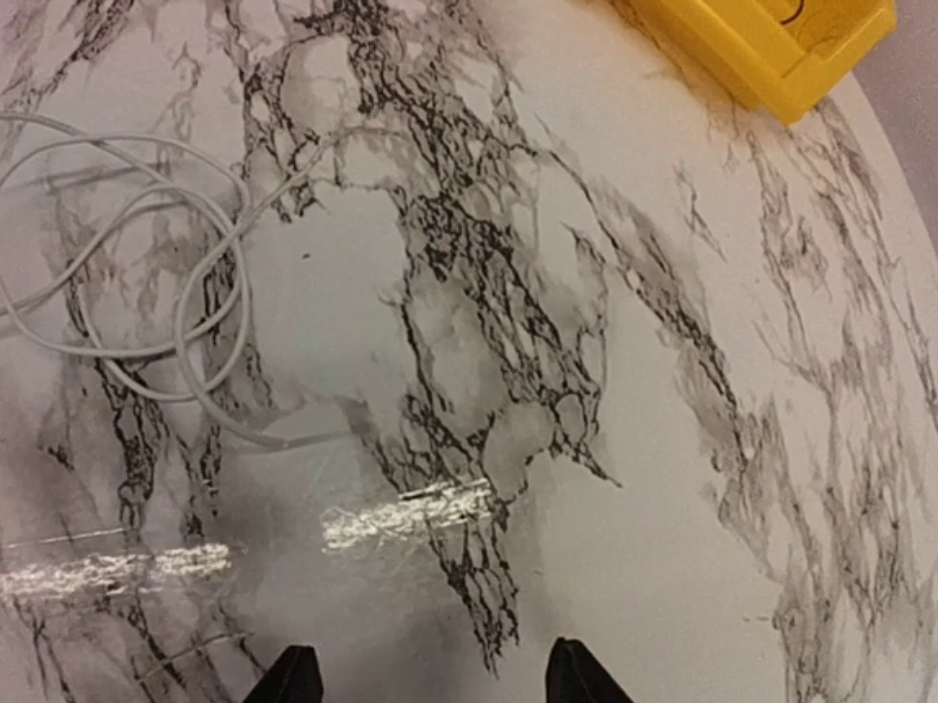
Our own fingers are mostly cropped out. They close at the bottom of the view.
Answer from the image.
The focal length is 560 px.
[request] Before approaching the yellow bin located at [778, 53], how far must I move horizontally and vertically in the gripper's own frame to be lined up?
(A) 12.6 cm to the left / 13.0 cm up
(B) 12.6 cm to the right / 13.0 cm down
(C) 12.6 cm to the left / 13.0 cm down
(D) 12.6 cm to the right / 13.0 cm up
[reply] (D) 12.6 cm to the right / 13.0 cm up
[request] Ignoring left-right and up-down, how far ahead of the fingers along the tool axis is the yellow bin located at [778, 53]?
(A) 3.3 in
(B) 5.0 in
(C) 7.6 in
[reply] (B) 5.0 in
